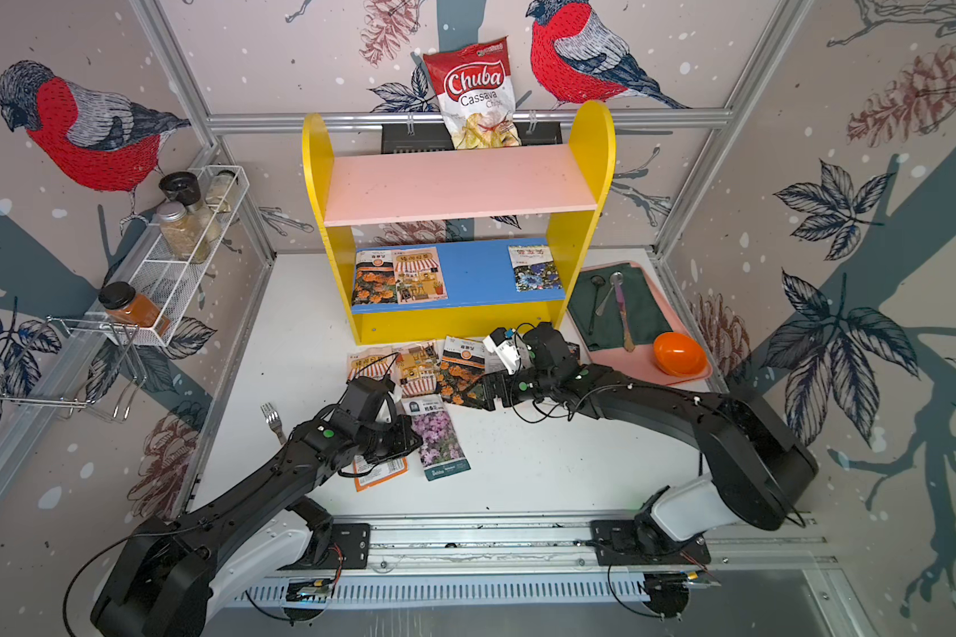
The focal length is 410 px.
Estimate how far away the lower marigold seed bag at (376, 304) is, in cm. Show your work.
Edge pixels: (353, 304), (398, 303)
Physical size ≈ 10.1 cm
Size in the image = √((398 - 353)² + (304 - 303)²) = 45 px
Distance from the camera = focal length · physical size / size in the image = 410 · 10.1 / 45 = 92.0 cm
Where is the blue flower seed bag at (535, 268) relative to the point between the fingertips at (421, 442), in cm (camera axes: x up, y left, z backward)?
35.2, -26.5, -17.9
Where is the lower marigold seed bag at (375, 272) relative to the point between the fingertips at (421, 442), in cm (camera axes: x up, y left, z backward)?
34.2, 12.1, -17.3
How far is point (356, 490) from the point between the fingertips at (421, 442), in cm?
16.0
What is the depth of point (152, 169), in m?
0.81
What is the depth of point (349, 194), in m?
0.78
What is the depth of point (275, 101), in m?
0.93
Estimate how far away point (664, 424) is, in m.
0.53
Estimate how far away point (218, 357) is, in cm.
103.3
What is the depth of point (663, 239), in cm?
123.1
